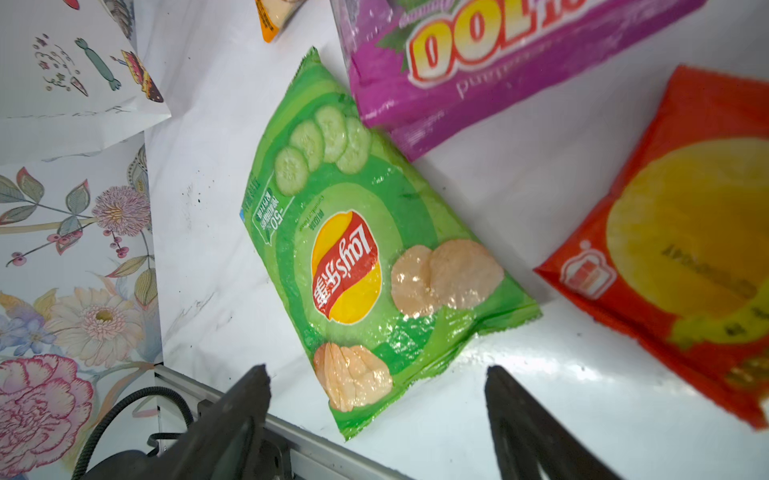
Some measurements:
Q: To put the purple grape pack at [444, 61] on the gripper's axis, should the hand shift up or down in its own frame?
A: up
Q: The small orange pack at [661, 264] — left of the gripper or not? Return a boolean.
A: false
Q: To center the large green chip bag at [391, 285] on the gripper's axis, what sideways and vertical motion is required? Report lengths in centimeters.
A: right by 1.3 centimeters and down by 2.2 centimeters
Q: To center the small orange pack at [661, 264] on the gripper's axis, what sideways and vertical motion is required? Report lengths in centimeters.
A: right by 11.0 centimeters and up by 3.0 centimeters
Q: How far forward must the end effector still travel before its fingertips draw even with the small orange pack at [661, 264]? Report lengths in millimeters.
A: 22 millimeters
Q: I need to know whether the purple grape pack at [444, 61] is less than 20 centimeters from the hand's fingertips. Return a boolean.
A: true
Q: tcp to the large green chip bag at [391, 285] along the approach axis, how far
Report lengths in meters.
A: 0.077 meters
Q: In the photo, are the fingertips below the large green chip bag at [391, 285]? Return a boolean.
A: true
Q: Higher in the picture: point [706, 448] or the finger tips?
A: the finger tips
